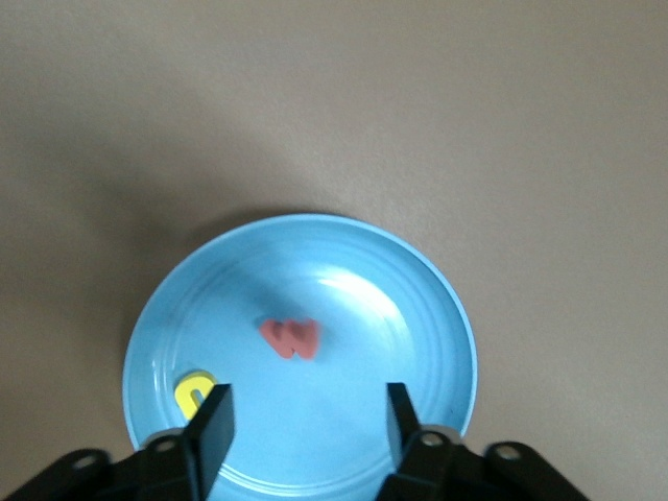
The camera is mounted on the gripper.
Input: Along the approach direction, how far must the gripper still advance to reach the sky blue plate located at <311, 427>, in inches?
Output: Approximately 3.0 inches.
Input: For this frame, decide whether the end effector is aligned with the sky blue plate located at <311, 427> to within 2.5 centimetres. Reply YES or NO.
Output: NO
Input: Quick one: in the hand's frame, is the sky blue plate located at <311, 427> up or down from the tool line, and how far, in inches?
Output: 2.3 inches down.
